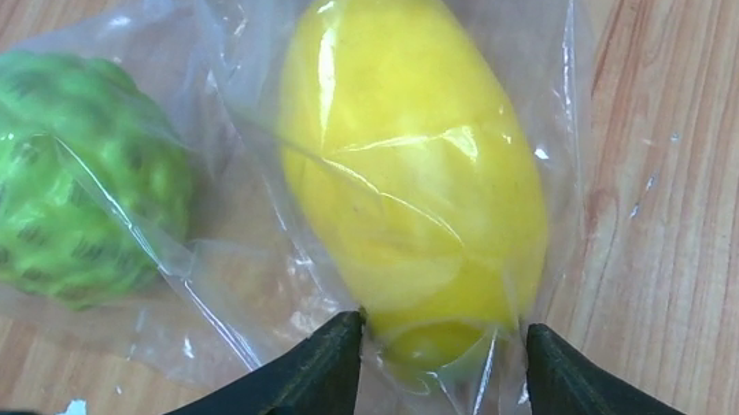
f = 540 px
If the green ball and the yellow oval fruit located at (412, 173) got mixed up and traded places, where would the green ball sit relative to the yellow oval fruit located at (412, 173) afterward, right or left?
right

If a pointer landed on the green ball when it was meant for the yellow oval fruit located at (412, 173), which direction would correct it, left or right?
right

